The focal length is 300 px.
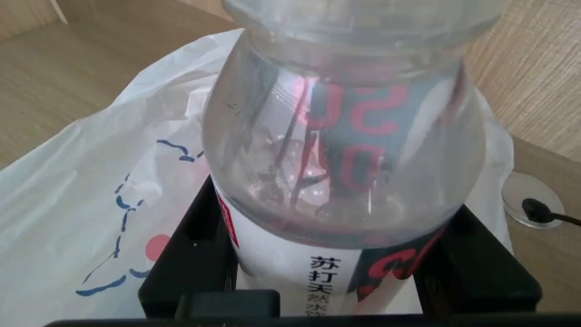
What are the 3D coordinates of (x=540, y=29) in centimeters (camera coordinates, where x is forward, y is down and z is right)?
(24.3, -11.1, 20.9)

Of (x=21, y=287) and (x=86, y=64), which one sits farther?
(x=86, y=64)

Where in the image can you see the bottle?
(345, 182)

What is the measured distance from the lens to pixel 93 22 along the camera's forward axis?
38.9cm

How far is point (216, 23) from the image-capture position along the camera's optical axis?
1.344ft

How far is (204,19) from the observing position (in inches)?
16.26

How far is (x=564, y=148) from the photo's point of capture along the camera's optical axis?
0.964 feet

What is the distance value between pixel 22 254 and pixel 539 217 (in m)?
0.400

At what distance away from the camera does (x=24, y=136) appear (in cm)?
26.8

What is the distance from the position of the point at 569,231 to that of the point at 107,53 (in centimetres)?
50.1

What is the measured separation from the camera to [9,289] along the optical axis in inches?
7.48

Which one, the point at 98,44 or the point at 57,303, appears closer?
the point at 57,303

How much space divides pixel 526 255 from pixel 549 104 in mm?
151

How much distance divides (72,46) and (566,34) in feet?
1.660

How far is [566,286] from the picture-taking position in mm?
209

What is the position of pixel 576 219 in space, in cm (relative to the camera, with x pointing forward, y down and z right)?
(24.2, 4.8, 23.8)

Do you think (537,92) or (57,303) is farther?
(537,92)

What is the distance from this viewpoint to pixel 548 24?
0.238m
